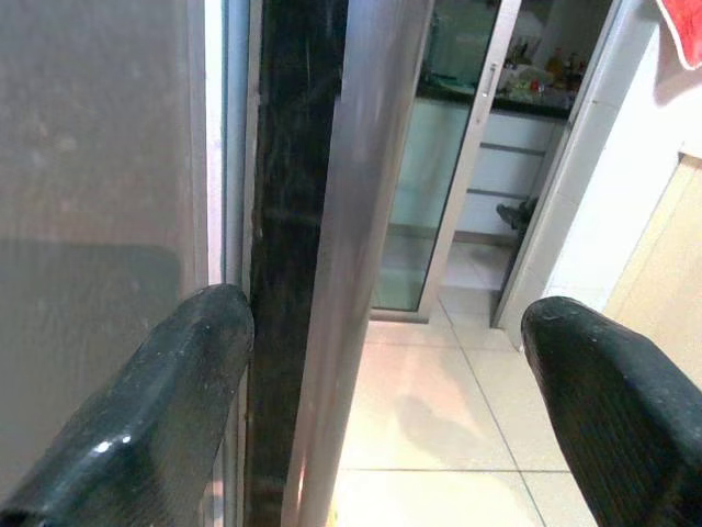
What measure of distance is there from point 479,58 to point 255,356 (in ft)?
3.922

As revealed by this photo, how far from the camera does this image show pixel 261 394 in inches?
4.53

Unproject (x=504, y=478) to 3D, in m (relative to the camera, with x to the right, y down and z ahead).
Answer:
(0.330, 0.476, 0.978)

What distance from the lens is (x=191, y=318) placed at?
7.8 cm

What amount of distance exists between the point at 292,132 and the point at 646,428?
0.075 m

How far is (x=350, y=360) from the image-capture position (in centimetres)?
11.8

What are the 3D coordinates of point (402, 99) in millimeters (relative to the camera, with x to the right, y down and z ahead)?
(9, -33, 89)

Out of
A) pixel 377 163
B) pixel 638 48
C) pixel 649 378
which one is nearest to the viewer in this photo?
pixel 649 378

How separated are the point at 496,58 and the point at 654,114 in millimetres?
401

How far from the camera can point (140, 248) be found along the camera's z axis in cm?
10.1

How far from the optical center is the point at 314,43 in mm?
78

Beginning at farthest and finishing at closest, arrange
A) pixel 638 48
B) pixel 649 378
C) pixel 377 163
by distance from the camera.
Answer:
1. pixel 638 48
2. pixel 377 163
3. pixel 649 378

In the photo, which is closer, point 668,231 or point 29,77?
point 29,77

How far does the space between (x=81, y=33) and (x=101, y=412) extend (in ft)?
0.218

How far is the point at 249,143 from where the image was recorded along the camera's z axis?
0.286 feet

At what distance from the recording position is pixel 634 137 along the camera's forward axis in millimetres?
1089

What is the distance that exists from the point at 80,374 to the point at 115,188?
5.4 cm

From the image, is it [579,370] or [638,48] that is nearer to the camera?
[579,370]

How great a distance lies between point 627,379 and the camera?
66mm

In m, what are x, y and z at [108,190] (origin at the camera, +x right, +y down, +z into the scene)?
(-0.052, -0.015, 0.094)

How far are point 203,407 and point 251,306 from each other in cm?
3.3

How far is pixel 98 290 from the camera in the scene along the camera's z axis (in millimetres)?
104
